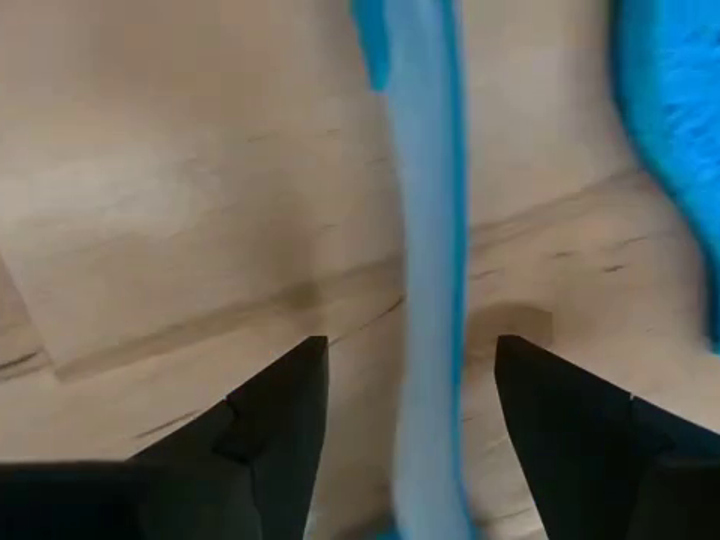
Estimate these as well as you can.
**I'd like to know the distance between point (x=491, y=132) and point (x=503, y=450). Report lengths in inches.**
Roughly 3.3 inches

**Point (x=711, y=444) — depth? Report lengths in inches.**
Roughly 2.3 inches

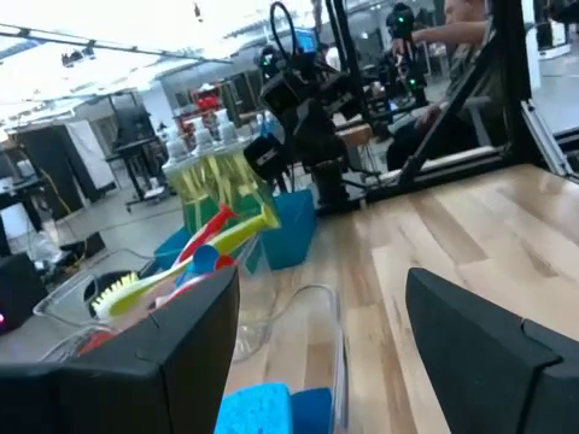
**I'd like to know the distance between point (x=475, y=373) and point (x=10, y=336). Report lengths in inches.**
Roughly 156.3 inches

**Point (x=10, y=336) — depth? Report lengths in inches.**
Roughly 124.6 inches

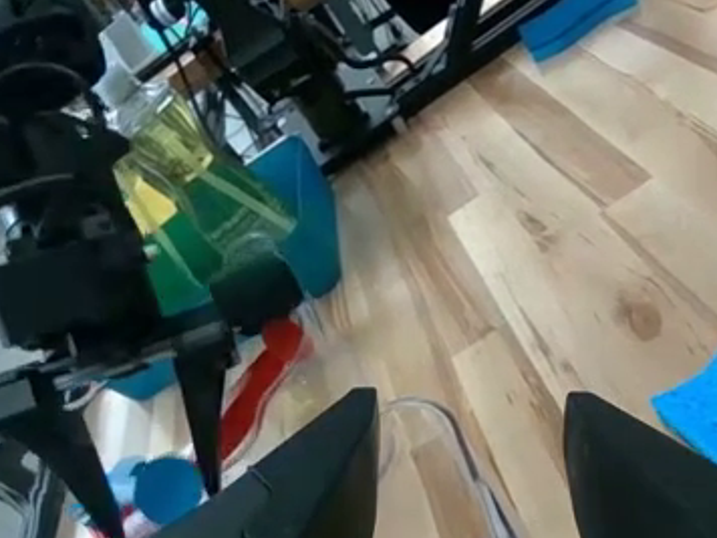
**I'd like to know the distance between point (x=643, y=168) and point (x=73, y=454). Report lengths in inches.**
Roughly 15.3 inches

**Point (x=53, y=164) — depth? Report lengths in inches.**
Roughly 12.7 inches

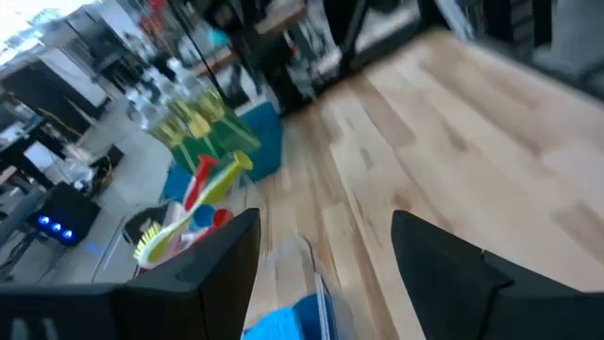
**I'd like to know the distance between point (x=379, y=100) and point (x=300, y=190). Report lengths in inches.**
Roughly 9.2 inches

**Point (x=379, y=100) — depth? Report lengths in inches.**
Roughly 23.1 inches

